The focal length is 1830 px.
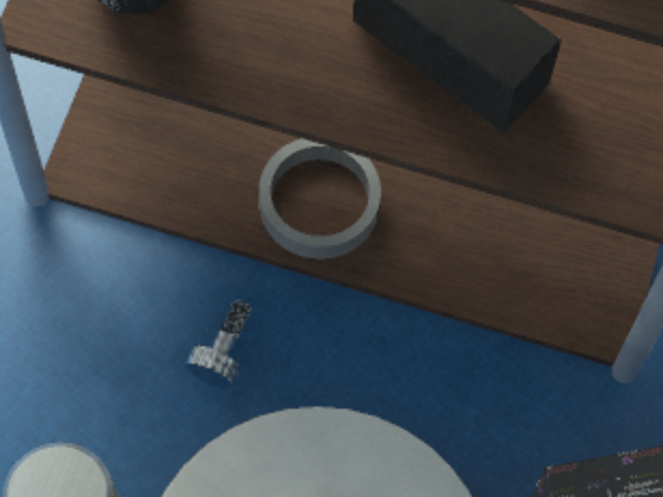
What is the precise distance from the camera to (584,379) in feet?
4.524

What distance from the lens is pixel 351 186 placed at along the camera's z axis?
1.427 meters

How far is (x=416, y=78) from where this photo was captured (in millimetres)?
1202

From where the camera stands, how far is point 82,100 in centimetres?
145.0

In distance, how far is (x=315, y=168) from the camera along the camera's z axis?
1.432 meters

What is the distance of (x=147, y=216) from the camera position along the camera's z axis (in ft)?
4.634

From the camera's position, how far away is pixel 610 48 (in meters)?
1.214
